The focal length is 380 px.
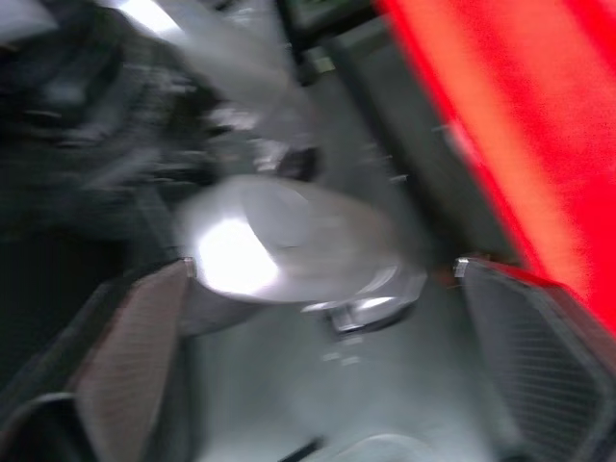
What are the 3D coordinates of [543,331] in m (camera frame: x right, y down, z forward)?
(0.044, 0.019, 0.069)

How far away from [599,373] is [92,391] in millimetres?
82

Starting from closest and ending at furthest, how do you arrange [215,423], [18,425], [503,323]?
[18,425] < [503,323] < [215,423]

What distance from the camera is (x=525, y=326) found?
2.96 inches

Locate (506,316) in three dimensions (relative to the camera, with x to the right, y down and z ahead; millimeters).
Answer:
(44, 19, 83)

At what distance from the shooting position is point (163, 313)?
3.48 inches

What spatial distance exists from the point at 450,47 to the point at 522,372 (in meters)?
0.177

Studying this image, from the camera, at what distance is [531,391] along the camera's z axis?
0.073 m

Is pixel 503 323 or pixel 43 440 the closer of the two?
pixel 43 440

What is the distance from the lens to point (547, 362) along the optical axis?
0.069m

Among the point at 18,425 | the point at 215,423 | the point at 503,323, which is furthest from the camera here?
the point at 215,423

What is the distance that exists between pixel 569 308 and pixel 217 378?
2.811 feet

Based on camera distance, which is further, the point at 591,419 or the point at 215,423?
the point at 215,423

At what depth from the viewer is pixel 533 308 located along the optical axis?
0.239 ft

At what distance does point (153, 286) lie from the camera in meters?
0.083

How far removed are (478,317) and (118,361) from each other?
0.090m

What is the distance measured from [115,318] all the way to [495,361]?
8.6cm

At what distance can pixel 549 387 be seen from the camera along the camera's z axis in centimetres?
6.9

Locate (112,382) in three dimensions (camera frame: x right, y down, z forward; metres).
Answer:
(-0.034, 0.026, 0.064)

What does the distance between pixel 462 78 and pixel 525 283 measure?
0.487ft

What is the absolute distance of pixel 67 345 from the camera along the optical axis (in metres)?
0.063

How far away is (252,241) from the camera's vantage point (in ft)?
0.709

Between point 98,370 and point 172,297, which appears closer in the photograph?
point 98,370
